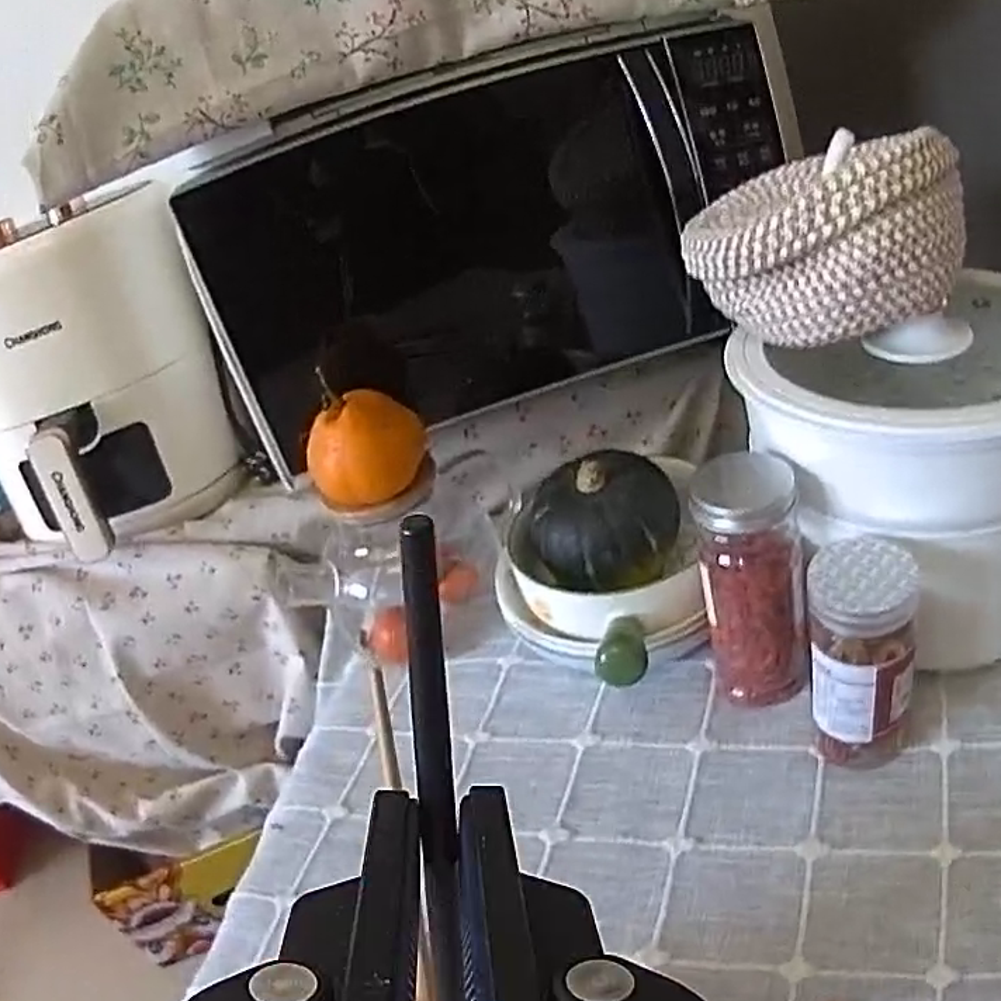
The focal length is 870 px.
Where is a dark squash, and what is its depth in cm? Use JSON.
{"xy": [596, 527], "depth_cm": 53.0}
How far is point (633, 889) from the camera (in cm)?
42.8
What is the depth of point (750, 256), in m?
0.406
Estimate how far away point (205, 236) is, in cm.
54.6
